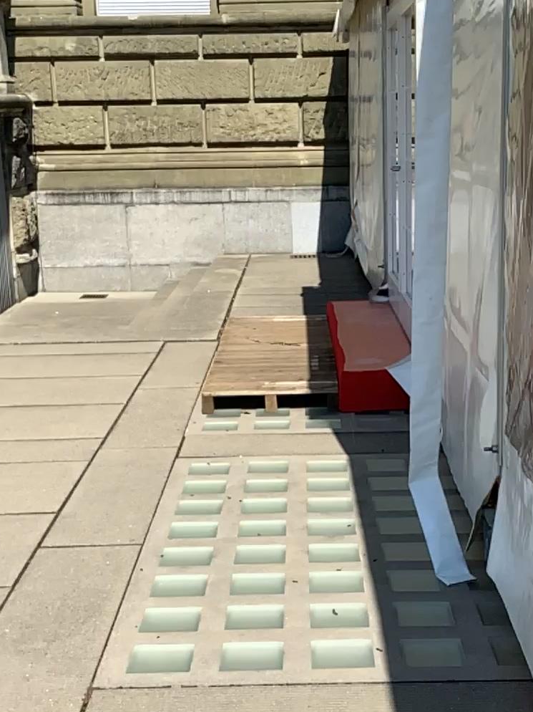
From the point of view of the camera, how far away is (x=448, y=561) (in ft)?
13.3

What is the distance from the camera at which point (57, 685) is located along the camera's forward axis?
128 inches

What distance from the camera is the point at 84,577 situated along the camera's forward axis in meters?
4.05

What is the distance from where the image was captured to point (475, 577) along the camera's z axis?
12.8 ft

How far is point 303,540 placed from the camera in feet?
14.4

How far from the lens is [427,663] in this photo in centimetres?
333

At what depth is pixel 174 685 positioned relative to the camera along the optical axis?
3.25 meters
